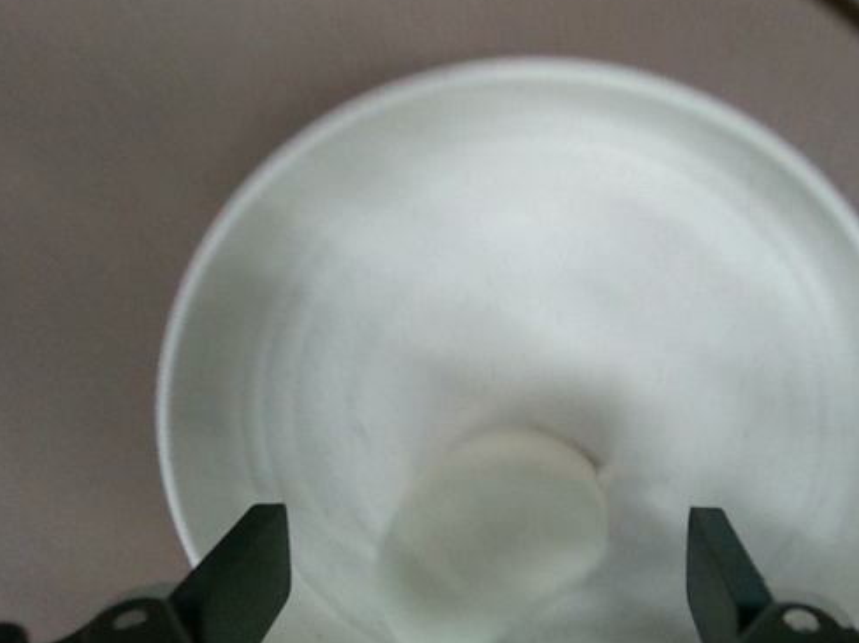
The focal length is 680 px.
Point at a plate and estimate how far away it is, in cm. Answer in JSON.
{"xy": [666, 246], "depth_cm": 18.0}
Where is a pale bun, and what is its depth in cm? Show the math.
Pixel: (499, 538)
Edge pixels: (385, 609), (589, 463)
Apparent size = sqrt((589 - 385)**2 + (609 - 463)**2) = 251 px
Real size ~ 7.4 cm
Distance = focal length * real size / apparent size = 680 * 7.4 / 251 = 20.0 cm
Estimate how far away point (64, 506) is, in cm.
21.2
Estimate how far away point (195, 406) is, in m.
0.190
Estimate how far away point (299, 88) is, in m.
0.184
